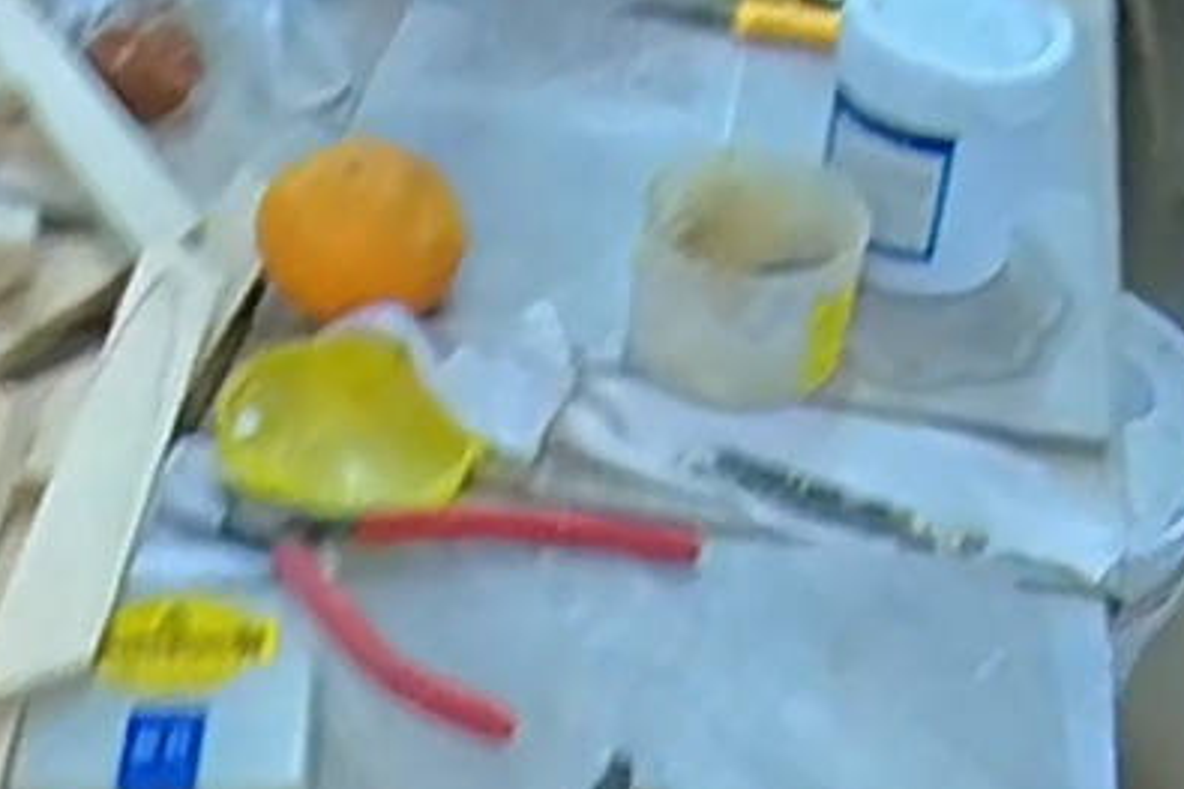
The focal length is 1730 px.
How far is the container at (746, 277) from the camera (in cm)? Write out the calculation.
Edges: (746, 147), (746, 408)
True size ≈ 9.0 cm
Size in the image = 408 − 147 = 261 px
Depth = focal length × true size / size in the image = 1730 × 9.0 / 261 = 59.7 cm
